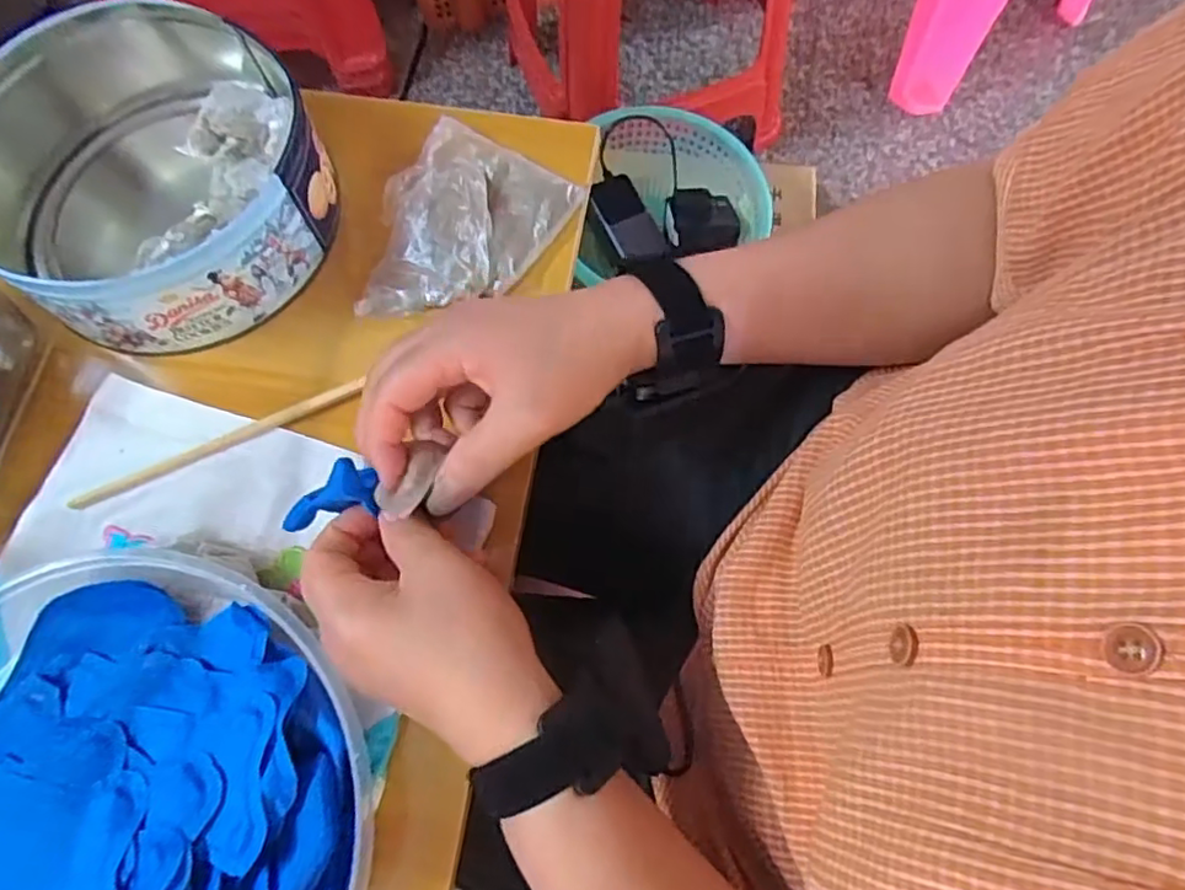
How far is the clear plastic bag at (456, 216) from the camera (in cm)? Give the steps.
Edge pixels: (499, 143), (361, 316)
True size ≈ 13.4 cm
Size in the image = sqrt((499 - 361)^2 + (316 - 143)^2) = 221 px
Focal length ≈ 720 px
Depth = focal length * true size / size in the image = 720 * 13.4 / 221 = 43.7 cm
